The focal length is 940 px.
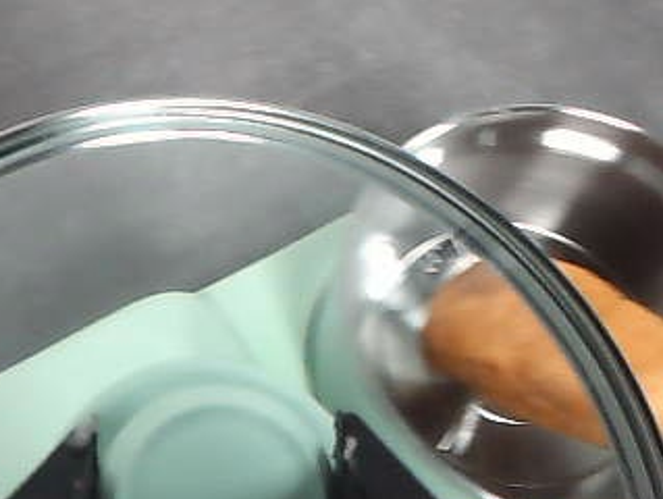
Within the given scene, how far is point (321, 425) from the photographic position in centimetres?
12.2

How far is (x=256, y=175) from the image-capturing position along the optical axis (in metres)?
0.50

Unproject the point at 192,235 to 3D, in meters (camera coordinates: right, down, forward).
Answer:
(-0.071, -0.007, 0.479)

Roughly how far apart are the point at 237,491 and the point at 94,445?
1.8cm

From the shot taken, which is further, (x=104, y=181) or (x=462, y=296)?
(x=104, y=181)

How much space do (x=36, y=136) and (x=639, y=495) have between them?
0.12 metres

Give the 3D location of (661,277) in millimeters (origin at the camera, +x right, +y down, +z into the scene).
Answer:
(122, 10, 373)

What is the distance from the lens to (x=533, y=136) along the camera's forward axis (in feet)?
1.20

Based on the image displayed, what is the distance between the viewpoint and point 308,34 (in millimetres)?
541

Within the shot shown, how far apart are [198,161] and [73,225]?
7.6 centimetres

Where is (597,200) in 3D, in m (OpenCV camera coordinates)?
(0.102, -0.019, 0.383)

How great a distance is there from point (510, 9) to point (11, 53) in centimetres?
29.1

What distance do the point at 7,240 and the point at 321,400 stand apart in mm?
183

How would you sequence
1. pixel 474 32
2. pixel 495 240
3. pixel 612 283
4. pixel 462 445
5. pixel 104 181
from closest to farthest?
1. pixel 495 240
2. pixel 462 445
3. pixel 612 283
4. pixel 104 181
5. pixel 474 32

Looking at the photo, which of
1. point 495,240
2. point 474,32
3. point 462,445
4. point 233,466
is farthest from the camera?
point 474,32

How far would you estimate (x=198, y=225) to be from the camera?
0.48 metres

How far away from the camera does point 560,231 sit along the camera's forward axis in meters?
0.40

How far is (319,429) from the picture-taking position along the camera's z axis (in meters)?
0.12

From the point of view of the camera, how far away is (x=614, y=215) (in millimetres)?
382

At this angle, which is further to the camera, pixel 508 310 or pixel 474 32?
pixel 474 32

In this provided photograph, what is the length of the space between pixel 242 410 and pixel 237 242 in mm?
368

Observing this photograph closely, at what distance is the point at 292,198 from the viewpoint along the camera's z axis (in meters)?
0.50
